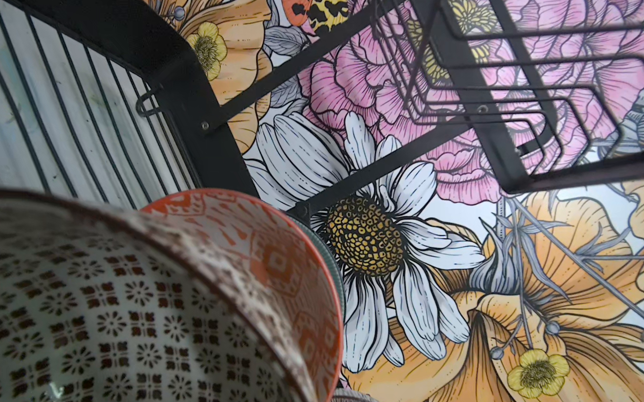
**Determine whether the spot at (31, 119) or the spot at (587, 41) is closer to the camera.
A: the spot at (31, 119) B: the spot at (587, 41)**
A: the spot at (31, 119)

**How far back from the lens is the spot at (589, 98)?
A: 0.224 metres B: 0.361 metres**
B: 0.361 metres

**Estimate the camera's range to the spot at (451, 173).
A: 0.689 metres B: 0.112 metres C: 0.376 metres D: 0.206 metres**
C: 0.376 metres

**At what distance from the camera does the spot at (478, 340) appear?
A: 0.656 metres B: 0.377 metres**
B: 0.377 metres

